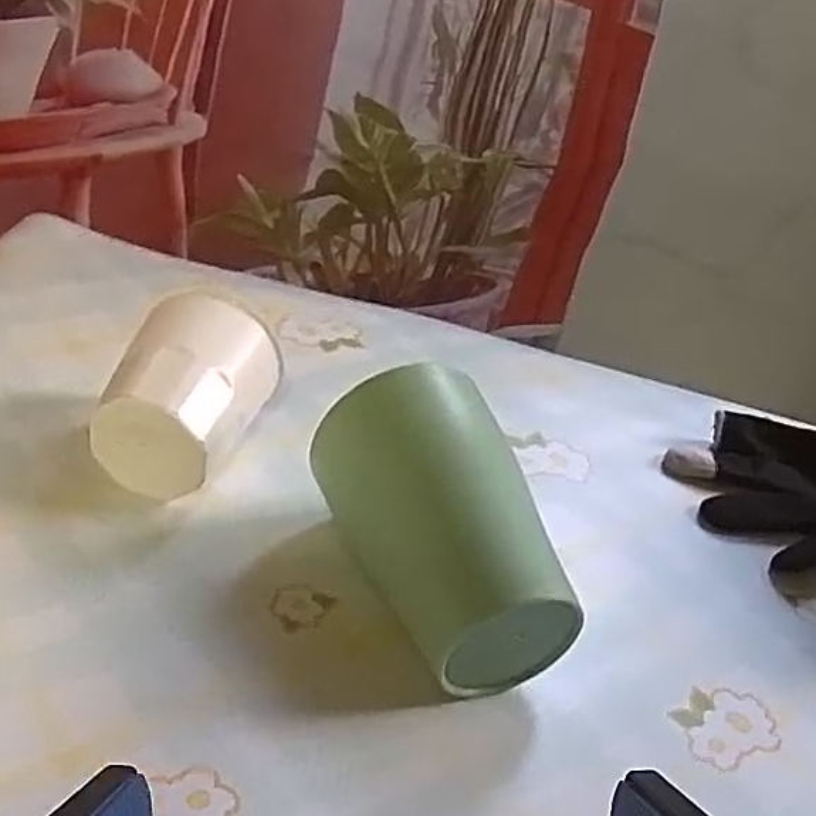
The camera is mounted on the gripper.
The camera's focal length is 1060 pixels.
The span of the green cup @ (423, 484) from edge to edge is 0.06 metres.
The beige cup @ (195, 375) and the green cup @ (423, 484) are 0.10 metres apart.
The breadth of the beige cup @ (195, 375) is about 0.05 metres.
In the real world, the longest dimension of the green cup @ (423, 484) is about 0.11 metres.
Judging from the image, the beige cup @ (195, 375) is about 0.08 metres long.
